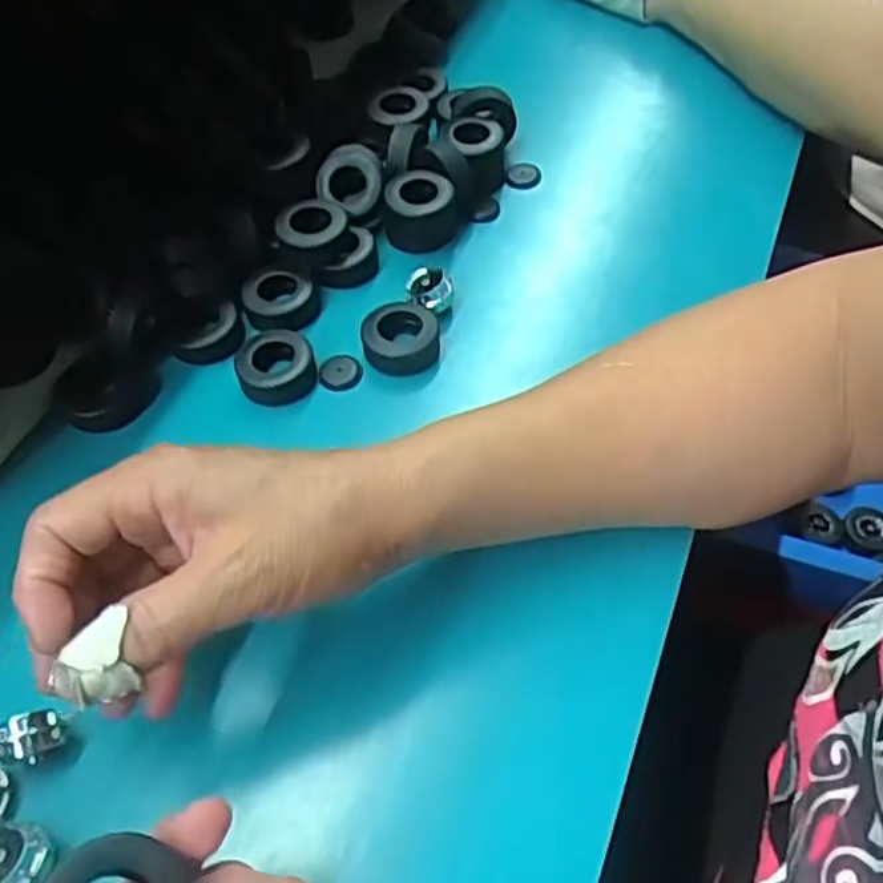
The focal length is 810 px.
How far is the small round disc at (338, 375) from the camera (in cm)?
39.9
